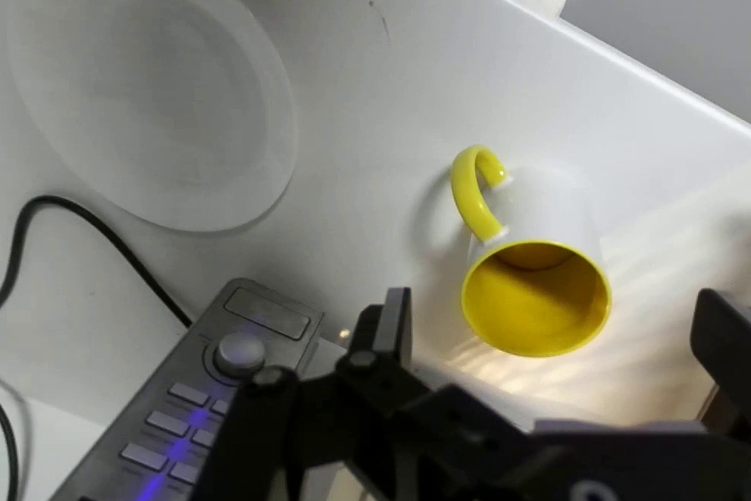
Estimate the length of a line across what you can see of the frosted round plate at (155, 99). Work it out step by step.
Physical size ≈ 18.8 cm
Edges: (23, 101), (293, 101)
Apparent size = 293 - 23 = 270 px
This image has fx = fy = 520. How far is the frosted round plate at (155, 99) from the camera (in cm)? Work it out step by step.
Distance = focal length · physical size / apparent size = 520 · 18.8 / 270 = 36.2 cm
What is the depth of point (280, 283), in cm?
42.5
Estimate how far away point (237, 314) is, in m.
0.377
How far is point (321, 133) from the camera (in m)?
0.350
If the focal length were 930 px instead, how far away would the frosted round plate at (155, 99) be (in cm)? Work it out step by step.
Distance = focal length · physical size / apparent size = 930 · 18.8 / 270 = 64.8 cm
